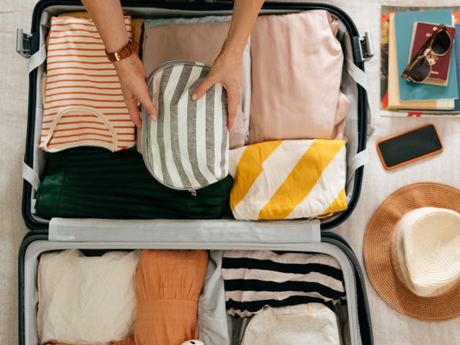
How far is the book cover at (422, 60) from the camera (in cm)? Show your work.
Opposite edges: (423, 11), (423, 110)
True size across the view ≈ 27.4 cm
Size in pixels = 110 - 11 = 99 px
Focal length ≈ 430 px
Distance = focal length · true size / size in pixels = 430 · 27.4 / 99 = 119.0 cm
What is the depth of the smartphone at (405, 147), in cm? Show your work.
Opposite edges: (379, 157), (440, 136)
True size across the view ≈ 17.7 cm
Size in pixels = √((440 - 379)² + (157 - 136)²) = 65 px
Distance = focal length · true size / size in pixels = 430 · 17.7 / 65 = 117.1 cm
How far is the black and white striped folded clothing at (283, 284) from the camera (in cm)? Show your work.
Opposite edges: (223, 285), (345, 286)
True size across the view ≈ 30.6 cm
Size in pixels = √((345 - 223)² + (286 - 285)²) = 122 px
Distance = focal length · true size / size in pixels = 430 · 30.6 / 122 = 107.9 cm
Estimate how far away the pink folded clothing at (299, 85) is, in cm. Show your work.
Opposite edges: (299, 12), (299, 139)
True size across the view ≈ 32.0 cm
Size in pixels = 139 - 12 = 127 px
Distance = focal length · true size / size in pixels = 430 · 32.0 / 127 = 108.3 cm
